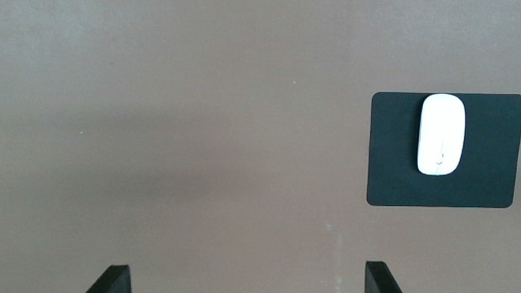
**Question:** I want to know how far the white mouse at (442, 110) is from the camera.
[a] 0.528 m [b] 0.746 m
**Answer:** [a] 0.528 m

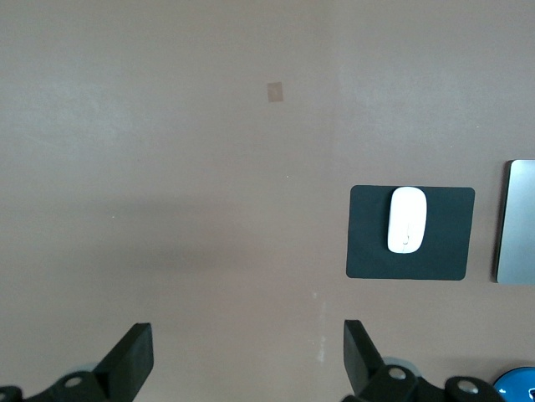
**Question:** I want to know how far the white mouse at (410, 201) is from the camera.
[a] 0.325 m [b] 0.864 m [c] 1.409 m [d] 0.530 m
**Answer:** [d] 0.530 m

